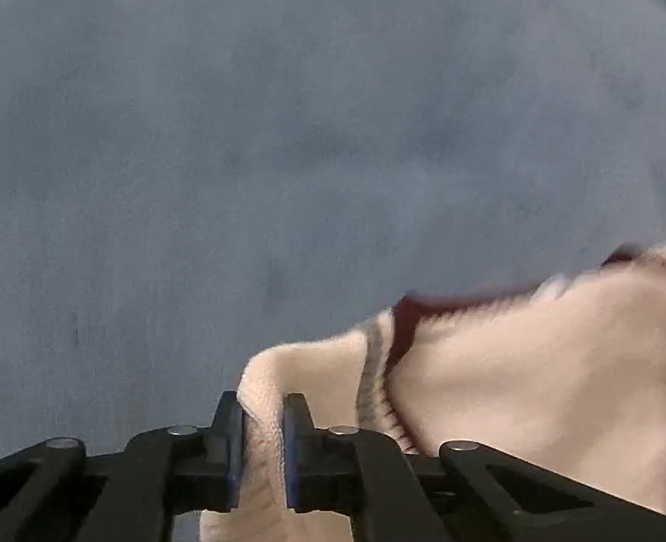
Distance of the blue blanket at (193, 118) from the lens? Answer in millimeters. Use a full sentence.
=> The blue blanket at (193, 118) lies at roughly 237 mm from the camera.
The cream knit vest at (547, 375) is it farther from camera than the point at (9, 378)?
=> yes
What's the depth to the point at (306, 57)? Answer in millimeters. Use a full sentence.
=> The point at (306, 57) sits 277 mm from the camera.
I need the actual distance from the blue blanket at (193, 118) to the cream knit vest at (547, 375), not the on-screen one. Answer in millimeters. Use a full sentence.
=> A straight line from the blue blanket at (193, 118) to the cream knit vest at (547, 375) would be 186 mm long.
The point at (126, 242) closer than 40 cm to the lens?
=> yes
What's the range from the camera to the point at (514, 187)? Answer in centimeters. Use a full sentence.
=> The point at (514, 187) appears at a camera distance of 26.1 cm.
